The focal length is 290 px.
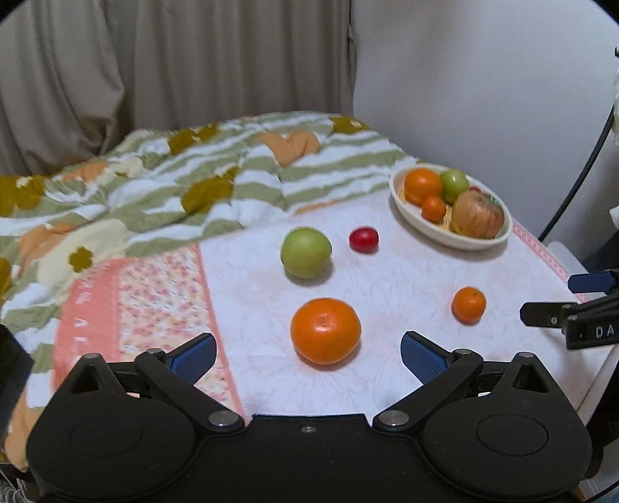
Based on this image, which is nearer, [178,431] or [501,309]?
[178,431]

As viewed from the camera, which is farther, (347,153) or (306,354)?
(347,153)

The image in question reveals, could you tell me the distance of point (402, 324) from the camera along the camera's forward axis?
10.82 inches

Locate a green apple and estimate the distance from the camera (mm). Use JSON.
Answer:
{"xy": [306, 252], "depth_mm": 283}

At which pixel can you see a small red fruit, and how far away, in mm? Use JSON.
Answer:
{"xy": [364, 239], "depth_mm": 330}

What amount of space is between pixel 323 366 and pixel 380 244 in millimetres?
177

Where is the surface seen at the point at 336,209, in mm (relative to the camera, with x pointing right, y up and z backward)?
(37, 86, -402)

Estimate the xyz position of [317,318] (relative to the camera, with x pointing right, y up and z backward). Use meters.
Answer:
(0.006, -0.038, -0.228)

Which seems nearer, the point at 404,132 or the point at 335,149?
the point at 335,149

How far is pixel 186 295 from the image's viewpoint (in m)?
0.290

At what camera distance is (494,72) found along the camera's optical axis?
0.606 m

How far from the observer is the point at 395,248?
34.9 cm

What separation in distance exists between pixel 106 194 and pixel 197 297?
0.715 meters

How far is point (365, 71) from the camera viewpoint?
1.126 m

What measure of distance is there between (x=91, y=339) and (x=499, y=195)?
109.2cm

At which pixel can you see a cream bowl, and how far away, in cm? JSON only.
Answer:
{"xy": [464, 243], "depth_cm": 31.9}

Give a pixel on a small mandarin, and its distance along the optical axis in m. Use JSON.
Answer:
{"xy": [468, 305], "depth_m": 0.262}

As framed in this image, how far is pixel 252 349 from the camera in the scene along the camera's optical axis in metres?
0.252

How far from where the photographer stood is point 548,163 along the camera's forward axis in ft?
1.927

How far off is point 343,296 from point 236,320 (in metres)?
0.110

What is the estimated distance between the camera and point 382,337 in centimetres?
26.4
